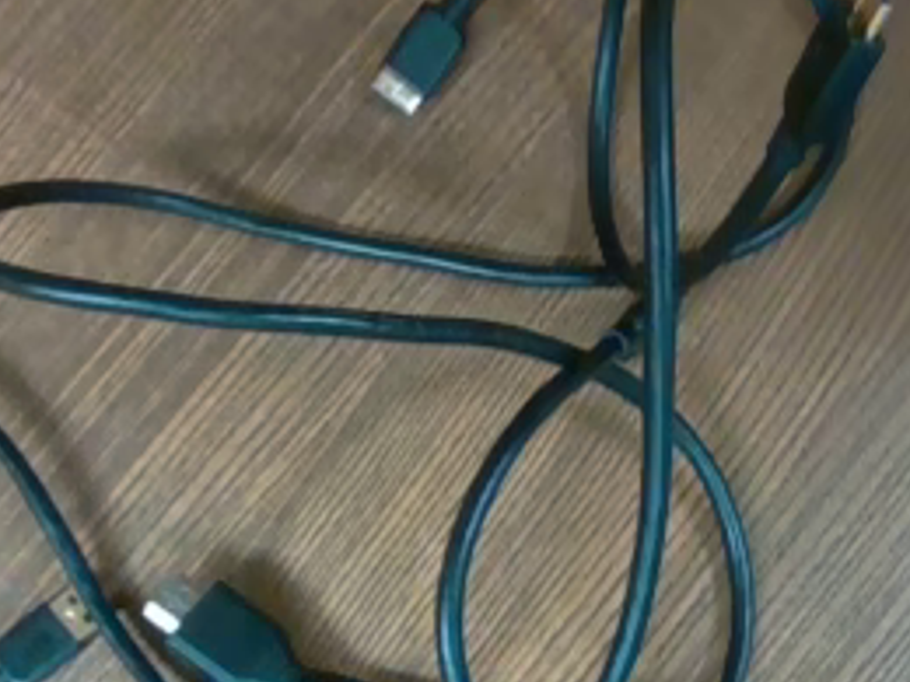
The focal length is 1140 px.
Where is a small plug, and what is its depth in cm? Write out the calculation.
Location: (428, 50)
Opposite edges: (392, 102), (448, 18)
Size in the image = √((448 − 392)² + (102 − 18)²) = 101 px
Real size ≈ 2.6 cm
Distance = focal length × real size / size in the image = 1140 × 2.6 / 101 = 29.3 cm
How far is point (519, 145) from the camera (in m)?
0.31
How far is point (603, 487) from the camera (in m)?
0.29
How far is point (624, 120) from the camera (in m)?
0.31
